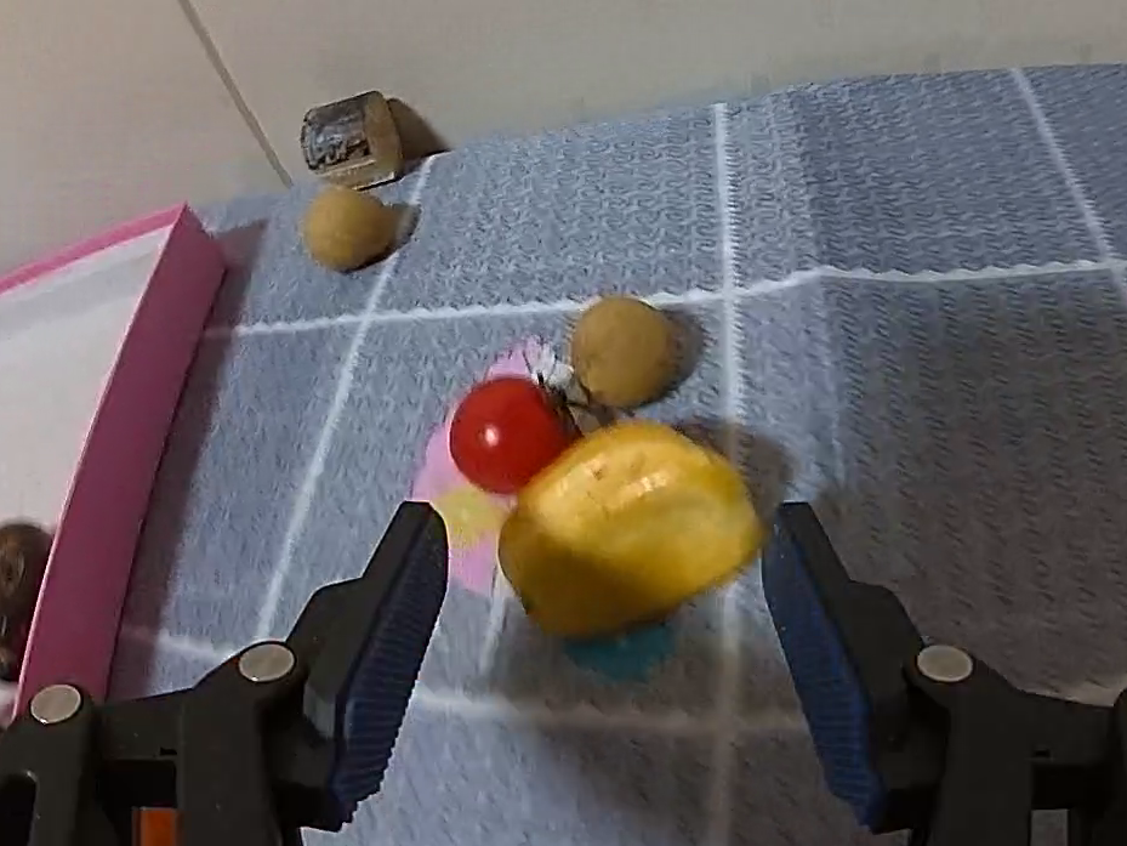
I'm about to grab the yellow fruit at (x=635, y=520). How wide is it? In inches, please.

1.8

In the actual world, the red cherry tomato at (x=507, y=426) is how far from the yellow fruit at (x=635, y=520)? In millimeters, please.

37

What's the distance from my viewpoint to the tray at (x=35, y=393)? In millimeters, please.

237

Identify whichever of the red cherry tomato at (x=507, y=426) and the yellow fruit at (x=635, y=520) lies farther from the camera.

red cherry tomato

